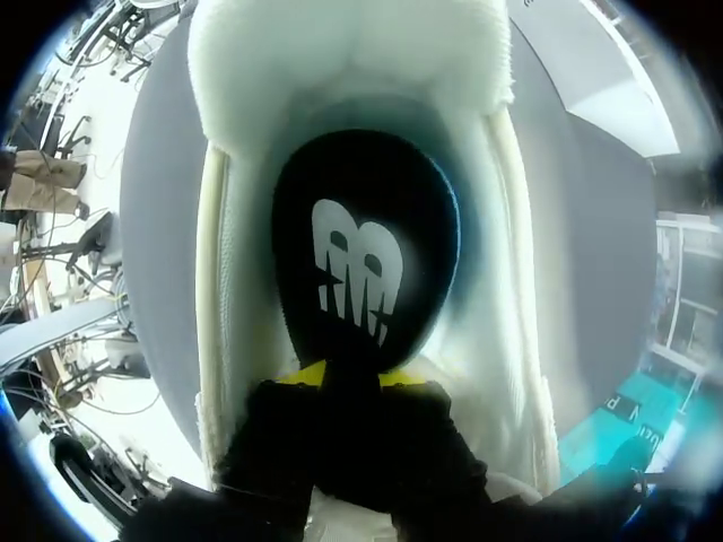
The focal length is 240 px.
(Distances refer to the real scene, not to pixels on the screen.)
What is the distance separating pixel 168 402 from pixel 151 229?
0.149 meters

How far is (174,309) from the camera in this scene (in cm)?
12.9

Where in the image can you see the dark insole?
(362, 260)

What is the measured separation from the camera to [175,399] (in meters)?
0.139

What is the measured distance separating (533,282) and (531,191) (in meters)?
0.062

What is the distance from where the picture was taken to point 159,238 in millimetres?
122

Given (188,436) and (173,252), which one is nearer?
(173,252)

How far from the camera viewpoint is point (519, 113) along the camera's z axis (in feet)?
0.371

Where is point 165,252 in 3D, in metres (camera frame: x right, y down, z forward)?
(-0.127, -0.014, 0.124)

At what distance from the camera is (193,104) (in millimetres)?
110

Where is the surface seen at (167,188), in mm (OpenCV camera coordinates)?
(-127, -58, 118)

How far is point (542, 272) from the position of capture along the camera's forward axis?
0.129 metres

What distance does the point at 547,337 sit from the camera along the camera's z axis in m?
0.136

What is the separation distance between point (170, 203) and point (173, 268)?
44 millimetres

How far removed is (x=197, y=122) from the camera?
0.368 ft

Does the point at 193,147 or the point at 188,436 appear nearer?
the point at 193,147

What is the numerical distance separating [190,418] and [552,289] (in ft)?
1.020
